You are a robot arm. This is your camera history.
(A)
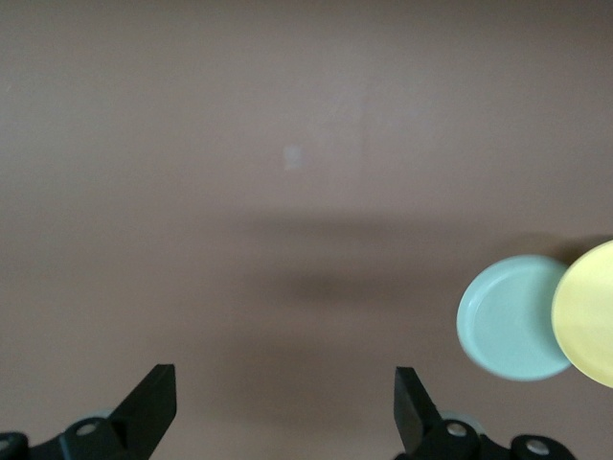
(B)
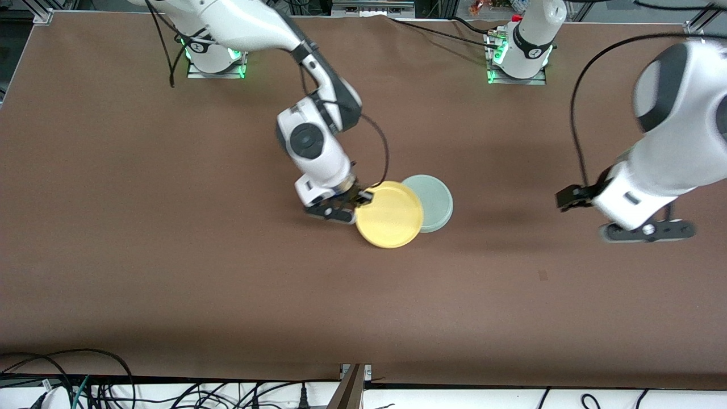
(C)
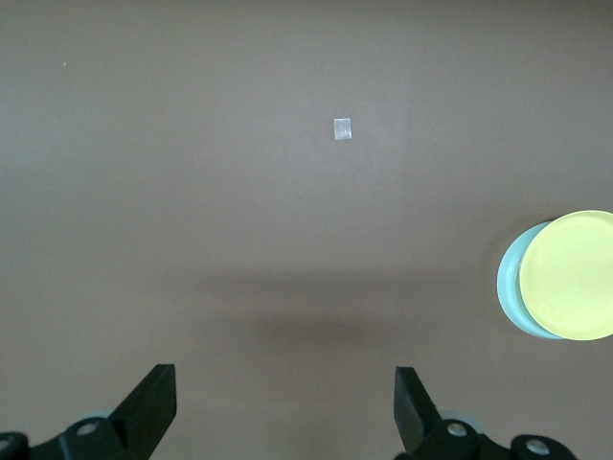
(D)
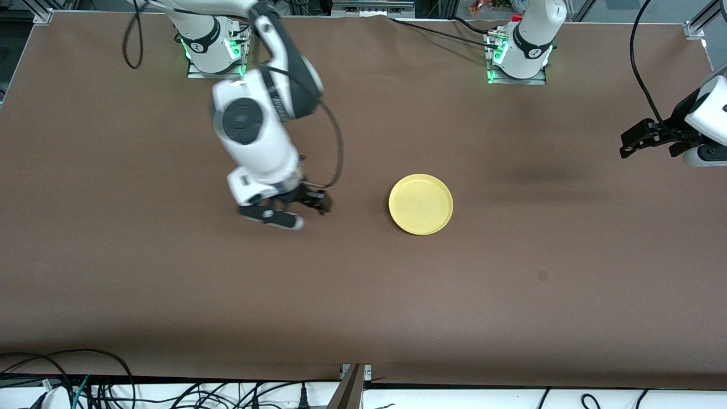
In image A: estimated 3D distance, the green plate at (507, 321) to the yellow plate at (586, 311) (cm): 9.5
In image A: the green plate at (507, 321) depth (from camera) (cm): 51.2
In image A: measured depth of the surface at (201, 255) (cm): 54.4
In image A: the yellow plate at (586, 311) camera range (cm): 48.1
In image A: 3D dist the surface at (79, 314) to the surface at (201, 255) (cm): 23.4
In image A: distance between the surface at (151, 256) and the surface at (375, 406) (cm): 41.0
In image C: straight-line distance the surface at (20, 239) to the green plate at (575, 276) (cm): 81.8
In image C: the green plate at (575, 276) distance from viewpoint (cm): 50.5
